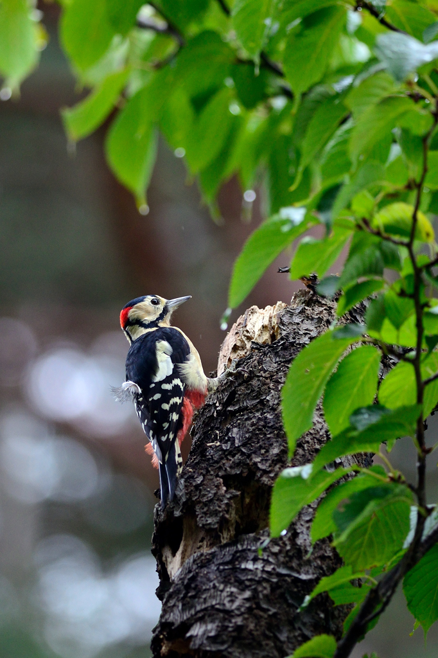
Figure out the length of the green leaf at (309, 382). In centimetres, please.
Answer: 12.0 centimeters
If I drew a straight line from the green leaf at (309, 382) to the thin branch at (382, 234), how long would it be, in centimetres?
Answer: 15.6 centimeters
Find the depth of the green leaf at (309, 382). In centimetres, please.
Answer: 90.5 centimeters
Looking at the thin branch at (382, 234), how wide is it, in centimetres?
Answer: 0.4 centimeters
